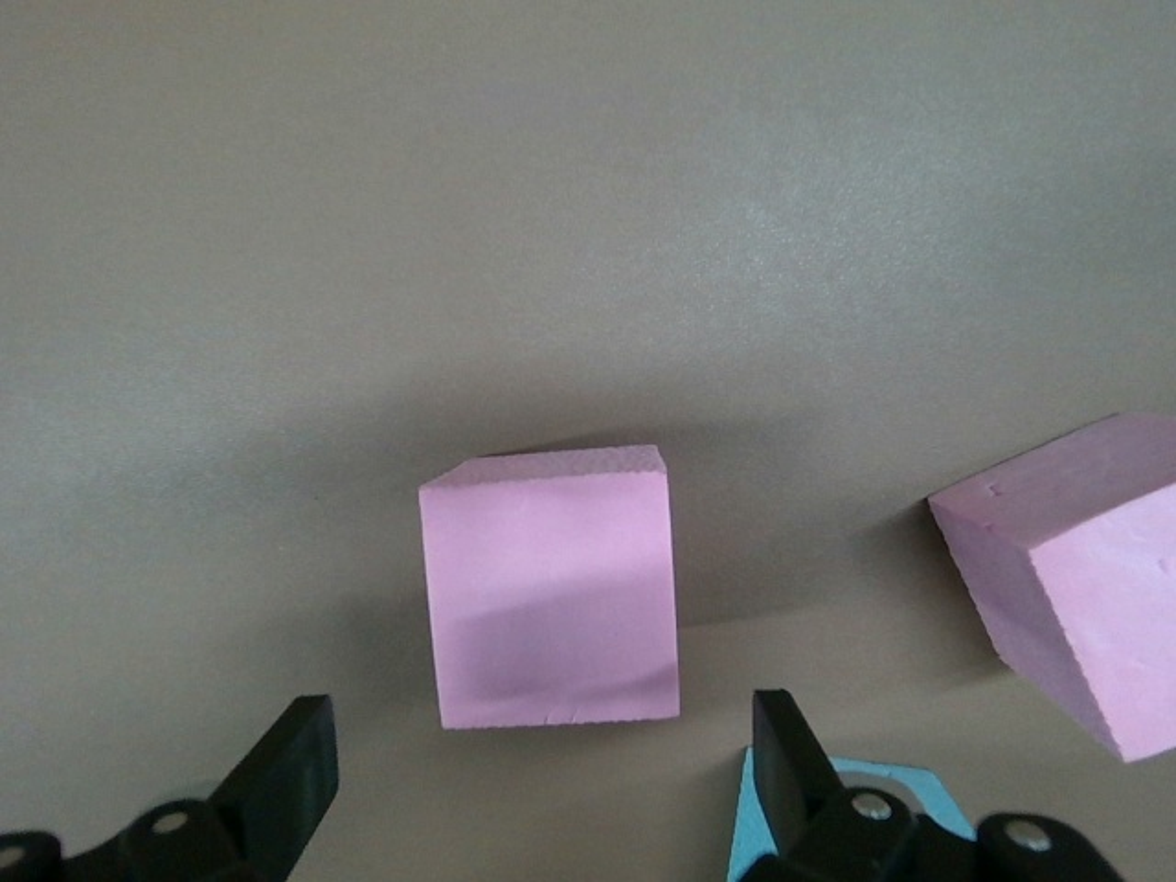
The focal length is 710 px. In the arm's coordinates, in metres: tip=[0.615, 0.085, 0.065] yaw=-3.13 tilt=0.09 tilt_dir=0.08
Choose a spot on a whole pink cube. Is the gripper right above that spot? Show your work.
Whole pink cube: at (554, 588)
Where the gripper would land: (550, 685)
Error right in the picture ≈ 0.001 m
Error up in the picture ≈ 0.024 m
Picture right, in the arm's axes = (cos(yaw), sin(yaw)) = (cos(-3.13), sin(-3.13)) = (-1.000, -0.012)
Picture up, in the arm's axes = (-sin(yaw), cos(yaw)) = (0.012, -1.000)
Move = error right × picture right + error up × picture up = 0.001 × (-1.000, -0.012) + 0.024 × (0.012, -1.000) = (-0.001, -0.024) m
New position = tip + move = (0.615, 0.085) + (-0.001, -0.024) = (0.614, 0.061) m
Length of the move = √((-0.001)² + (-0.024)²) = 0.024 m
Lined up (within 0.02 m)? 0.024 ≥ 0.02, so no
